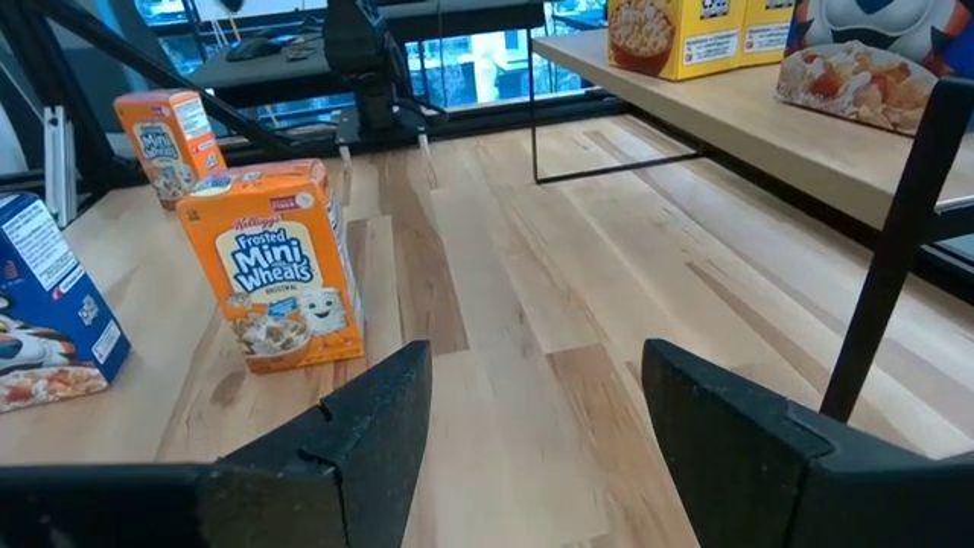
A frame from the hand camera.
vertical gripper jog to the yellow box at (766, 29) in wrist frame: up: 3.5 inches
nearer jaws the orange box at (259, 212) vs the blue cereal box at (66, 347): the orange box
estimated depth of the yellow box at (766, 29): 10.7 inches
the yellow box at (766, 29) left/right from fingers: right: 5.5 inches
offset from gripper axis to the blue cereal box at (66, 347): left: 10.6 inches and down: 3.5 inches
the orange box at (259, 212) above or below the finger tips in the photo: above
